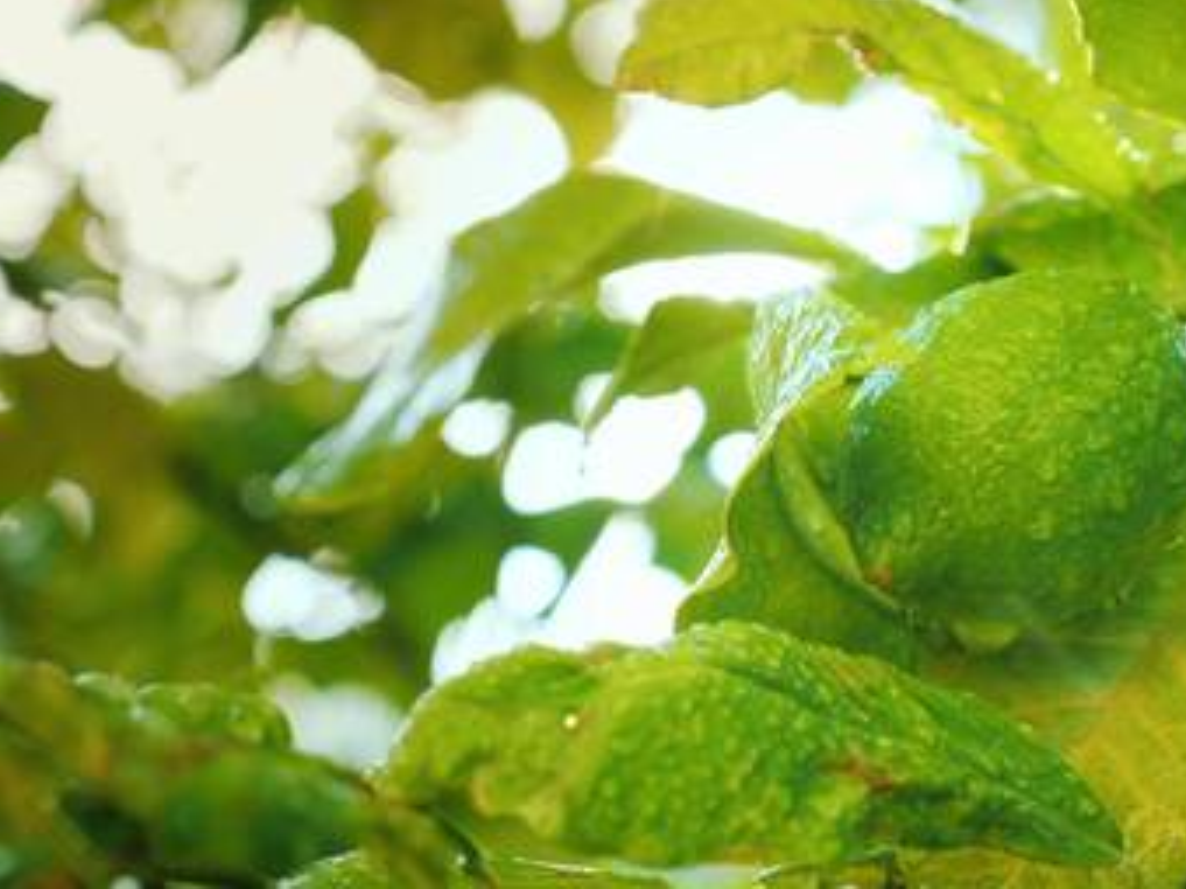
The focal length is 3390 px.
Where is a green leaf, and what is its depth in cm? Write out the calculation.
Position in the image: (739, 757)
Endpoints: (411, 729), (1089, 792)
Apparent size = √((1089 − 411)² + (792 − 729)²) = 681 px
Actual size ≈ 8.9 cm
Distance = focal length × actual size ÷ apparent size = 3390 × 8.9 ÷ 681 = 44.3 cm
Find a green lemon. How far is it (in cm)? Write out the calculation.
Position in the image: (1023, 449)
Endpoints: (869, 579), (1177, 323)
Apparent size = √((1177 − 869)² + (579 − 323)²) = 400 px
Actual size ≈ 6.1 cm
Distance = focal length × actual size ÷ apparent size = 3390 × 6.1 ÷ 400 = 51.7 cm
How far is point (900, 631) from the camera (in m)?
0.52
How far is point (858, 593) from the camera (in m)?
0.52
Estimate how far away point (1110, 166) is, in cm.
60.2
